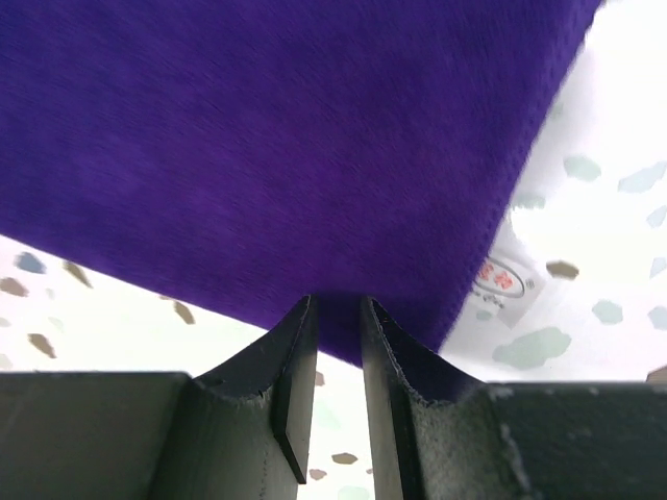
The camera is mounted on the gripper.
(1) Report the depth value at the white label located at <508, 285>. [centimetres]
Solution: 14.7 centimetres.
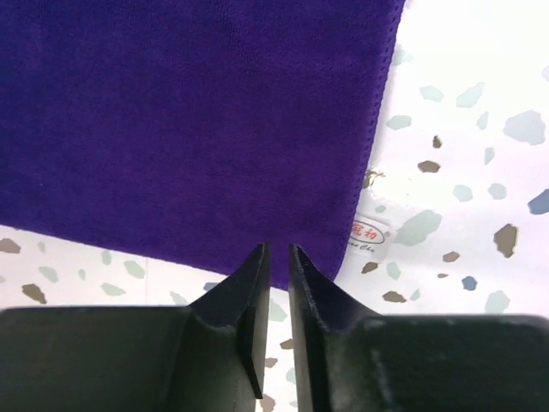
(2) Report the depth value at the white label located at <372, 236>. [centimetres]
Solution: 18.7 centimetres.
